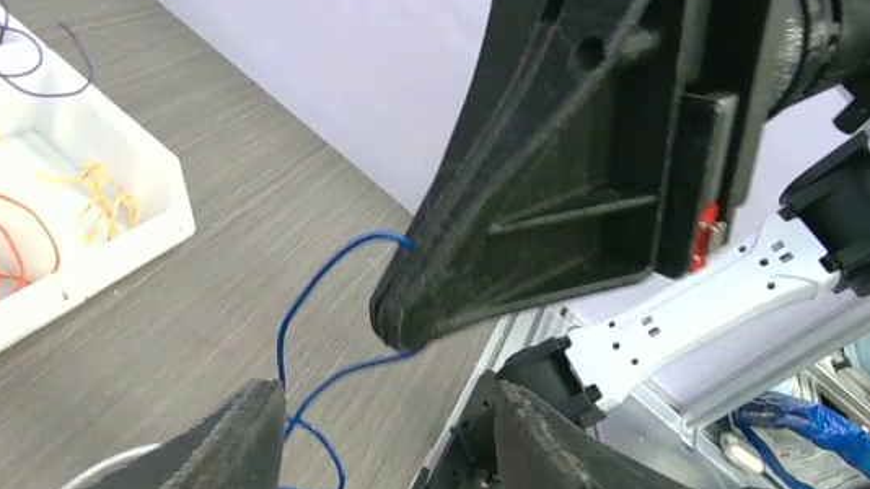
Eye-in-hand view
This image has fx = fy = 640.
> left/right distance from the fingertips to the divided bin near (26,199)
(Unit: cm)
About 24.5 centimeters to the left, I think.
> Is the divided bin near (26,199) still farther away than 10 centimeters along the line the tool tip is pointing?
yes
